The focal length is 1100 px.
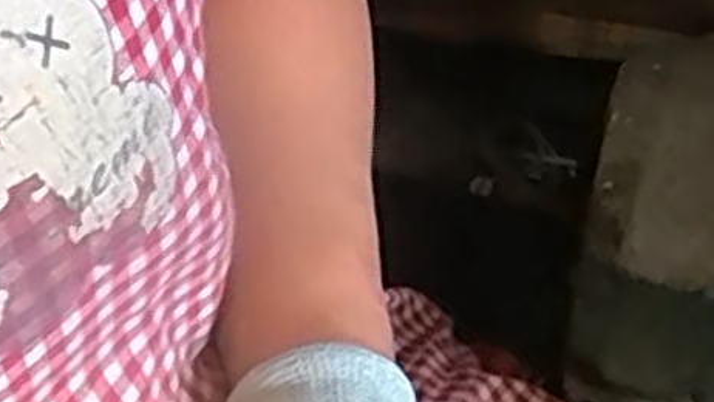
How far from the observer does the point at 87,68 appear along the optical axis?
21.0 cm

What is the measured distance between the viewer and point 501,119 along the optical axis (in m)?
1.045

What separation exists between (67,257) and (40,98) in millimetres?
36

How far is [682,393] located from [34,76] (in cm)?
71.4

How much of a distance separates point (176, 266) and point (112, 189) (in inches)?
2.09

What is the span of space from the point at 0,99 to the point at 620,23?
63.5 centimetres

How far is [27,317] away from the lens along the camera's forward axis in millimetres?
225

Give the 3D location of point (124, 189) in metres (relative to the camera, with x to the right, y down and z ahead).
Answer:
(-0.046, -0.003, 0.229)

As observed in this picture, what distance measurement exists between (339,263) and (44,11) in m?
0.141

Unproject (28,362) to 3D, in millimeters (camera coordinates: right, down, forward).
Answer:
(-66, 33, 236)

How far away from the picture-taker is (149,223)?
0.796 feet

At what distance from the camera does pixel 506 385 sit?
42.4 centimetres

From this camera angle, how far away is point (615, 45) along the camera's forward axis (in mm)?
783

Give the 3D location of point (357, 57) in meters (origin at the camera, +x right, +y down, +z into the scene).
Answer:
(0.001, -0.051, 0.390)

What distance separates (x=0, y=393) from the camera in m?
0.234

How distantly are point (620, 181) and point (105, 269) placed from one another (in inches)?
18.96

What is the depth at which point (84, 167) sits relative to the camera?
0.216m

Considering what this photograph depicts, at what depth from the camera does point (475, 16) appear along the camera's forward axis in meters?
0.800
